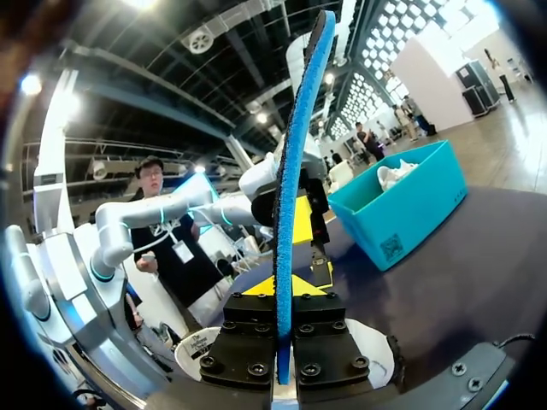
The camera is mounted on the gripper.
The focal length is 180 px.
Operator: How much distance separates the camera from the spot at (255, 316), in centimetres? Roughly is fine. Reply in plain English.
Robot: The picture puts the spot at (255, 316) at a depth of 7 cm.
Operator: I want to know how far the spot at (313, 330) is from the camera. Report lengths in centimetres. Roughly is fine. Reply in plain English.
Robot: From the lens, the spot at (313, 330) is about 6 cm away.
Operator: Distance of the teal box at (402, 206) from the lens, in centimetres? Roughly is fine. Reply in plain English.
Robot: The teal box at (402, 206) has a depth from the camera of 28 cm.
